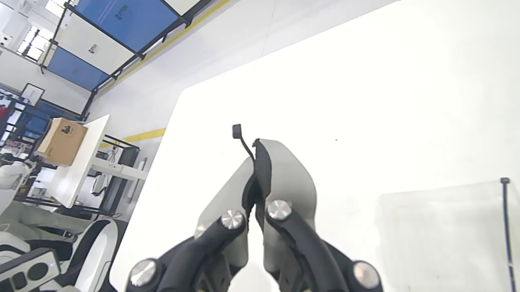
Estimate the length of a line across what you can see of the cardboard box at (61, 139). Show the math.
Physical size ≈ 28.2 cm
Endpoints: (51, 163), (70, 120)
Size in the image = √((70 − 51)² + (163 − 120)²) = 47 px
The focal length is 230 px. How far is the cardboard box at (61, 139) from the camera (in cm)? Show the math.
Distance from the camera = focal length × physical size ÷ size in the image = 230 × 28.2 ÷ 47 = 138.0 cm
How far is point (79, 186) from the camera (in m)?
1.193
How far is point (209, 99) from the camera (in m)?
0.580
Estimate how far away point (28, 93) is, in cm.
352.9
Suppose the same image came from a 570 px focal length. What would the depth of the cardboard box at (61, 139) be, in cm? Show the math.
Distance from the camera = focal length × physical size ÷ size in the image = 570 × 28.2 ÷ 47 = 342.0 cm
